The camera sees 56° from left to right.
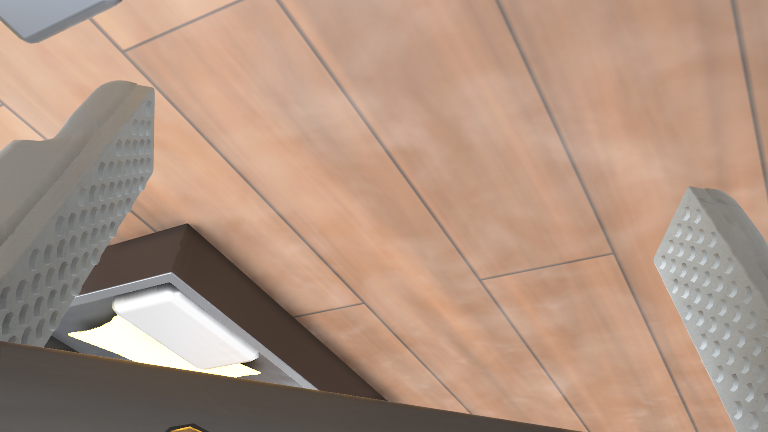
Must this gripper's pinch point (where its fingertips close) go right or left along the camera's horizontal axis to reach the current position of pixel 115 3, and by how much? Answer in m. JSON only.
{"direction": "left", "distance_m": 0.068}

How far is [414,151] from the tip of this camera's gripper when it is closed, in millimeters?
202

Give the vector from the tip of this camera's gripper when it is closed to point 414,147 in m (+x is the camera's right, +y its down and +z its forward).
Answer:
(0.007, -0.025, 0.198)

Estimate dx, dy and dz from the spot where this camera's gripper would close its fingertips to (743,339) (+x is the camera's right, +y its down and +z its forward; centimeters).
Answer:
(5.3, 2.9, -3.0)

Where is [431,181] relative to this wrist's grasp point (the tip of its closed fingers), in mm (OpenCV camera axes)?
(17, -10, 216)

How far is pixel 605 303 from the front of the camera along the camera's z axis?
44.2cm

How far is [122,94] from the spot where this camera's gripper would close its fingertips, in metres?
0.061

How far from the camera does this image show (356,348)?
1.701ft

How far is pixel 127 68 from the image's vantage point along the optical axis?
1.075ft

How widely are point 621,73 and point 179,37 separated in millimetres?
189

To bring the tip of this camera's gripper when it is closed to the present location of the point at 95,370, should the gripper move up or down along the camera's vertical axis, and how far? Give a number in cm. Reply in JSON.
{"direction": "down", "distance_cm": 2.2}

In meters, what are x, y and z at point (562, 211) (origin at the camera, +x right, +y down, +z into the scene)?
(0.093, -0.002, 0.377)

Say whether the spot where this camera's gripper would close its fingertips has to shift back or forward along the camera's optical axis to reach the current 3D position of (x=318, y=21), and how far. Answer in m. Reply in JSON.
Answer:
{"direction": "forward", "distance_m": 0.145}

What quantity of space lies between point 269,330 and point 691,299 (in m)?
0.354

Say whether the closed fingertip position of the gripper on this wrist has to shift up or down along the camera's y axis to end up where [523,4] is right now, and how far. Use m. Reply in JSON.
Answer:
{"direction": "up", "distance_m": 0.075}

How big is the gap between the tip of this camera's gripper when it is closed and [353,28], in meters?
0.163

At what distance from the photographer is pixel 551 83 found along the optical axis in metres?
0.311

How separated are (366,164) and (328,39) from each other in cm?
7.8

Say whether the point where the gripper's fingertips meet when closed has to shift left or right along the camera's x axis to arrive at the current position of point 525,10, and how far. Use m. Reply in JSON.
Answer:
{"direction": "right", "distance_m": 0.048}

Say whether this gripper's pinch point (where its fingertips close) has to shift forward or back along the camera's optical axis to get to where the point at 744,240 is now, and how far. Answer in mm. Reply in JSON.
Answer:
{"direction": "back", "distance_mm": 19}
